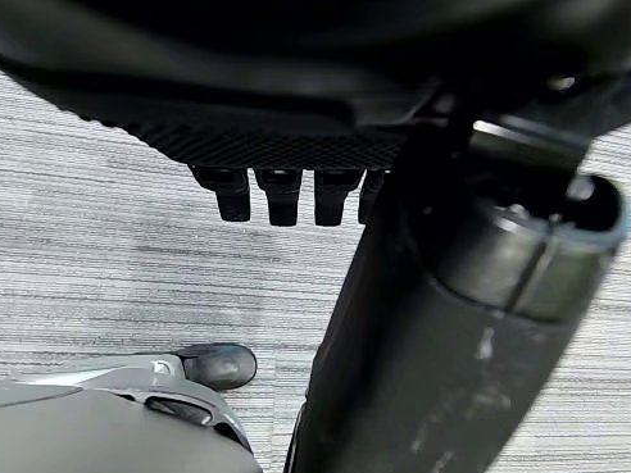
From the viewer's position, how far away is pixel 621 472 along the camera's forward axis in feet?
2.190

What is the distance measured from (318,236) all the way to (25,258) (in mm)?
411

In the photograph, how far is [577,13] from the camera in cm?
4.5

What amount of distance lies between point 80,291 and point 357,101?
580mm

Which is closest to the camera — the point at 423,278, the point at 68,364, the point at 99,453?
the point at 423,278

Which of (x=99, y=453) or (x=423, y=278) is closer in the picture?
(x=423, y=278)

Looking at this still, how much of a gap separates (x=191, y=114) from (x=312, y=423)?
54 mm

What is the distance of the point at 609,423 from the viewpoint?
0.681 metres

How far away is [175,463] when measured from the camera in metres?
0.114

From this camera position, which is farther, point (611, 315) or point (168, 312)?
point (611, 315)

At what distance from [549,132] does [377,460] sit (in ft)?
0.171

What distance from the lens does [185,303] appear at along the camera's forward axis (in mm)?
552

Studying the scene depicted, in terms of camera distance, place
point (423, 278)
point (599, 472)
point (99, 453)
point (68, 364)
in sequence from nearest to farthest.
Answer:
point (423, 278) → point (99, 453) → point (68, 364) → point (599, 472)

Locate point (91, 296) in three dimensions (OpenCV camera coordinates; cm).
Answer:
(-30.8, 8.4, 52.8)

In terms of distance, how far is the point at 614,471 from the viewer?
26.19 inches

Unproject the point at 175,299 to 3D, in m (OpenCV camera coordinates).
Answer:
(-0.201, 0.091, 0.550)

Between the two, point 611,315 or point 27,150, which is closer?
point 27,150

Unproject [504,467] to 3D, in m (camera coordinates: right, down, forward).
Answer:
(0.318, 0.388, 0.625)

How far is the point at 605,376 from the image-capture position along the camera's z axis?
2.287 feet

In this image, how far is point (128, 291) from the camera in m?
0.538

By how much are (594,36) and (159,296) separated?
0.570 meters

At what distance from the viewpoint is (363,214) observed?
15.3cm

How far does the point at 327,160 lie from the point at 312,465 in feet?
0.191
